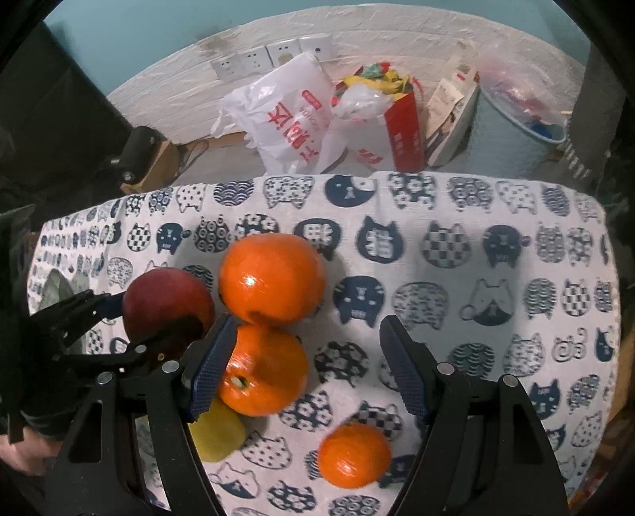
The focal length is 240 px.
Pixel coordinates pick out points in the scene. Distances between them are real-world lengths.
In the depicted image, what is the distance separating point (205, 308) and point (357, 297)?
0.347 feet

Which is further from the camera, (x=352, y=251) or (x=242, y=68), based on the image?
(x=242, y=68)

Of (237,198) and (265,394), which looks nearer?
(265,394)

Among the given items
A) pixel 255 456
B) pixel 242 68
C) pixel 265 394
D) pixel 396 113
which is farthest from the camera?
pixel 242 68

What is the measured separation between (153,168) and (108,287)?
72.6 cm

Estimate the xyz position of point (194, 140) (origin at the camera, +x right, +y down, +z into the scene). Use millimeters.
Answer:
(-447, -462, 820)

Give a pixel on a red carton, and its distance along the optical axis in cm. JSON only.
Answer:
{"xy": [405, 131], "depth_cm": 43.6}

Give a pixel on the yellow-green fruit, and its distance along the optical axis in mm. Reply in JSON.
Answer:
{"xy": [216, 435], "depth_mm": 122}

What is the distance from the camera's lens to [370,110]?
1.237 ft

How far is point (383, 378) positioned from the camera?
0.153 meters

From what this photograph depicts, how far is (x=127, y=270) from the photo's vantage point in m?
0.222

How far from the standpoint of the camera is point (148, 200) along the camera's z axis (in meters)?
0.237

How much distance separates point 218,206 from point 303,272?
0.396ft

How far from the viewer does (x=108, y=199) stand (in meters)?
0.698

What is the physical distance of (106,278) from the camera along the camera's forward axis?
21.7 cm

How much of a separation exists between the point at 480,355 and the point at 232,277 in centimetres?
18.4

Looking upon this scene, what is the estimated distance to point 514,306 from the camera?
0.451 feet

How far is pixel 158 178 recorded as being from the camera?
77.2cm

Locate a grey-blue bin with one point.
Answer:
[512,131]

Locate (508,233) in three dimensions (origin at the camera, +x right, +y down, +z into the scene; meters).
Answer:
(0.158, -0.018, 0.143)
